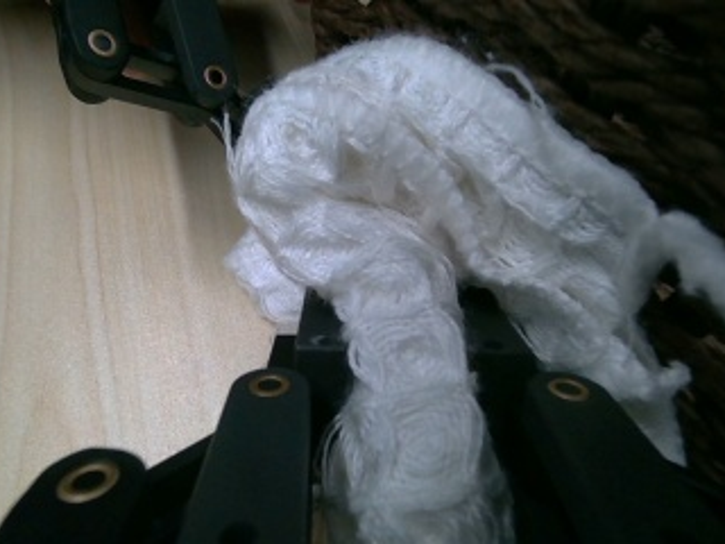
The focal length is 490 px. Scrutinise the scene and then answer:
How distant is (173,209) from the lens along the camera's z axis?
0.144 metres

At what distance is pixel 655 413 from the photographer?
0.090 metres

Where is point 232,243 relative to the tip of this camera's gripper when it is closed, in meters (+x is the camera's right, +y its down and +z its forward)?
(-0.041, -0.015, 0.026)

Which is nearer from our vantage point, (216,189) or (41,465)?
(41,465)

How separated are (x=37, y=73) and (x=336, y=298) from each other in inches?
6.34

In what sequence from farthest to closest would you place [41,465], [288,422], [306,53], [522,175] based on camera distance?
[306,53], [41,465], [522,175], [288,422]

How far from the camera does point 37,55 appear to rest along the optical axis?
0.581 feet

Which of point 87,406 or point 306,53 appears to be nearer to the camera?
point 87,406

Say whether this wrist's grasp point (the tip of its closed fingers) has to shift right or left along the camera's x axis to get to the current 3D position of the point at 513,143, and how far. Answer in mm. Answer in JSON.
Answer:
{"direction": "right", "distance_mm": 21}

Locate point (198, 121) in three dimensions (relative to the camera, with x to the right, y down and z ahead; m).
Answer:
(-0.034, -0.031, 0.101)

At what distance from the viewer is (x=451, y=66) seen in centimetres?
8.2

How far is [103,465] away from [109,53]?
0.079 meters

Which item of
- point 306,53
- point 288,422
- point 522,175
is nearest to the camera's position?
point 288,422

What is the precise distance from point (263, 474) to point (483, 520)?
0.032 m

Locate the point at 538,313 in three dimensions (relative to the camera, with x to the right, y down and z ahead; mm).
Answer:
(31, 8, 90)

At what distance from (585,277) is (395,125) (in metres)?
0.042

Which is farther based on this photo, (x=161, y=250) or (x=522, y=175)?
(x=161, y=250)

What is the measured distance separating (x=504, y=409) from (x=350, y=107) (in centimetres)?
5.5

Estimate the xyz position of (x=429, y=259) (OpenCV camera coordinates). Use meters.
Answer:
(0.011, -0.002, 0.085)

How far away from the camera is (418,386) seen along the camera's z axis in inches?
2.82

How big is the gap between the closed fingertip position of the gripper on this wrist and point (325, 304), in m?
0.027

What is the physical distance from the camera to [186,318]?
12.6cm

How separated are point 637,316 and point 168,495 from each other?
0.080 metres

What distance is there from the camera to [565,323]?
89 millimetres

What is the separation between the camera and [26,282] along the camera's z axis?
0.425ft

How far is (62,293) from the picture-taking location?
5.05 inches

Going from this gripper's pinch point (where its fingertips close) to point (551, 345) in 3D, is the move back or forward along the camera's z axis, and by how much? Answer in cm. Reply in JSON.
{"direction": "back", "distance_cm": 2.1}
